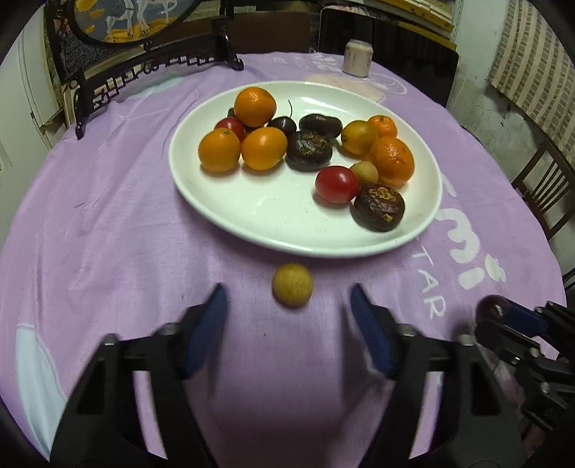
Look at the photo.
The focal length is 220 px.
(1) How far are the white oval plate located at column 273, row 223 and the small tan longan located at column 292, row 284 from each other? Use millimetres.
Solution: Roughly 51 millimetres
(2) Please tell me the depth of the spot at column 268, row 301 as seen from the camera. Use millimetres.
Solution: Roughly 132 millimetres
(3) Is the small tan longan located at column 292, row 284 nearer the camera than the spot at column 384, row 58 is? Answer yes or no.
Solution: Yes
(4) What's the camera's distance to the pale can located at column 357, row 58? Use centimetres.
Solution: Roughly 36.7 centimetres
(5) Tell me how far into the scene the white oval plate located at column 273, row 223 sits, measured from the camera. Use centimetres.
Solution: Roughly 15.5 centimetres
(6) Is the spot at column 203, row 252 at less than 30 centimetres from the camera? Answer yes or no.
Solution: Yes
